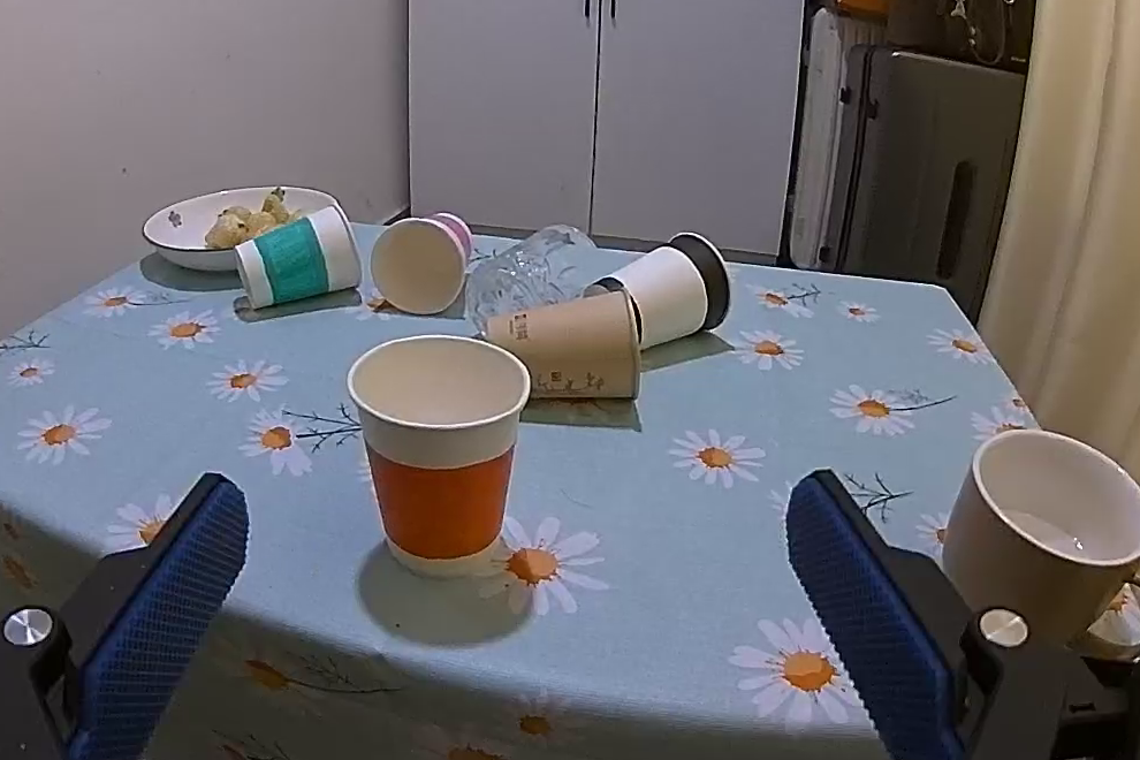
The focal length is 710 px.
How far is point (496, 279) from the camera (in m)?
0.49
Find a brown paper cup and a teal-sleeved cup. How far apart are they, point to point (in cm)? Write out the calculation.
Brown paper cup: at (580, 350), depth ≈ 41.4 cm
Teal-sleeved cup: at (312, 257), depth ≈ 55.0 cm
Gap in the image plane ≈ 20.9 cm
Depth gap = 55.0 - 41.4 = 13.6 cm
Straight-line distance = sqrt(gap in the image plane^2 + depth gap^2) = sqrt(20.9^2 + 13.6^2) = 24.9 cm
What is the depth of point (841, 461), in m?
0.38
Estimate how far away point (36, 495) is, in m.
0.32
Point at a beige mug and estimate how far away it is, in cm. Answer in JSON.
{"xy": [1048, 522], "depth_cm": 26.6}
